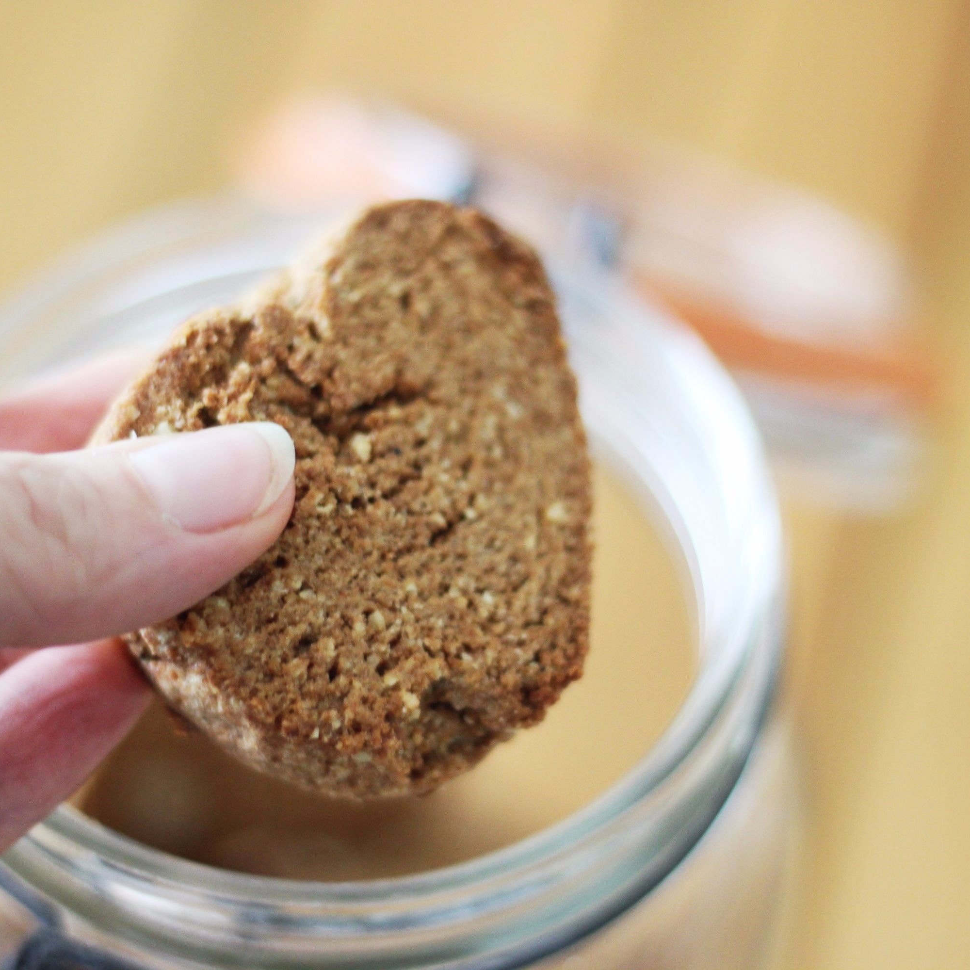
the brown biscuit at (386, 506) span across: 1.9 inches
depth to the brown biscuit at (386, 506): 6.5 inches
